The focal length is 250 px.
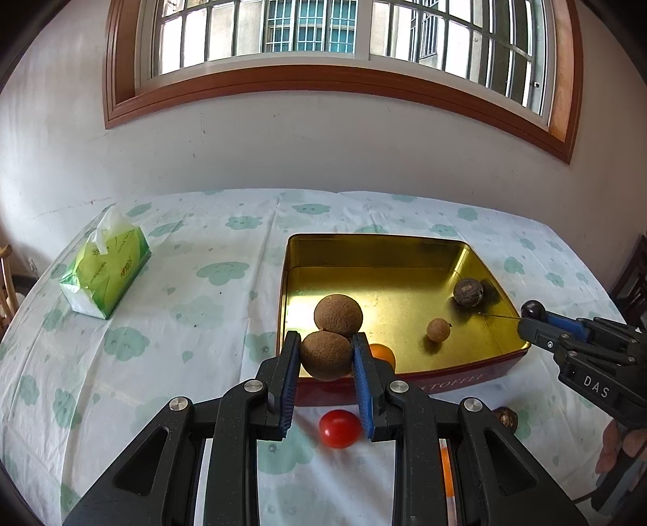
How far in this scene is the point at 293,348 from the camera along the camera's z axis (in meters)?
0.102

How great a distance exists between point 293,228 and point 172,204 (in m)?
0.293

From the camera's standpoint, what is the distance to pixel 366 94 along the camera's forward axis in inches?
18.60

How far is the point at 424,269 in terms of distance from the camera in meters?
0.324

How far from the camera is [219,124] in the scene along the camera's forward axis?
20.01 inches

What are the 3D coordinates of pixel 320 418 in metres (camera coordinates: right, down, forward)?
(-0.004, 0.115, 0.174)

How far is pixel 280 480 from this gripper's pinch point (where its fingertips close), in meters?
0.119

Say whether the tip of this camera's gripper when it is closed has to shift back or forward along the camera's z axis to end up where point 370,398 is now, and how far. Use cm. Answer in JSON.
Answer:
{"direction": "back", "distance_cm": 6.1}

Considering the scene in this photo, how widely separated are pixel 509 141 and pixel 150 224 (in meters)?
0.935

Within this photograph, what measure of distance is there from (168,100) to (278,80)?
0.303 metres

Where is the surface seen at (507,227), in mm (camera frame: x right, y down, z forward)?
(433, -111, 470)

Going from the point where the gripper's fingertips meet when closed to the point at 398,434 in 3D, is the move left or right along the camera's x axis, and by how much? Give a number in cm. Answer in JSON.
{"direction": "right", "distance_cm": 2.2}

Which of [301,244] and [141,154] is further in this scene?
[141,154]

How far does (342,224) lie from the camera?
40.2cm

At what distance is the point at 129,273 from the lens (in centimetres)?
25.8

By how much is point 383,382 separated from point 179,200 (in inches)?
21.54

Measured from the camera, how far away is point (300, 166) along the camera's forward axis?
1.933 ft

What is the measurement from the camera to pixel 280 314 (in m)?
0.193

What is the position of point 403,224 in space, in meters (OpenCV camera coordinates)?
(0.138, -0.087, 0.421)

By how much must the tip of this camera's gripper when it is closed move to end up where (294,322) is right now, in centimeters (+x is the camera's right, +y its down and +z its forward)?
(-3.1, 1.4, 11.7)

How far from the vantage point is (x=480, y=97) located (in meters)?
0.438

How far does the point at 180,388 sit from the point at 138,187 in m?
0.725

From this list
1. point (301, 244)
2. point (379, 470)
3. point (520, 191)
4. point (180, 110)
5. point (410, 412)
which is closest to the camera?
point (410, 412)

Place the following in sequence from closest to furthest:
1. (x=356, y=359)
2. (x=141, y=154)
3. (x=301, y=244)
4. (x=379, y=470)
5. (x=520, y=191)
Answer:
(x=356, y=359), (x=379, y=470), (x=301, y=244), (x=141, y=154), (x=520, y=191)

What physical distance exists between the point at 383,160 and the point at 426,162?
11.8cm

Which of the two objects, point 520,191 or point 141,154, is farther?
point 520,191

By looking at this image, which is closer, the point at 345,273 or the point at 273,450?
the point at 273,450
